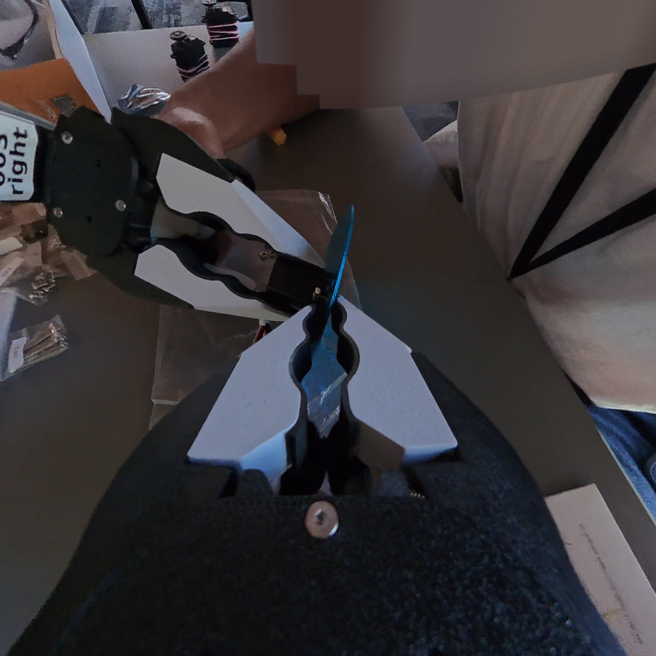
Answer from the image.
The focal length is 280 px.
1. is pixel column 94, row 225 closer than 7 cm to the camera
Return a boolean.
false
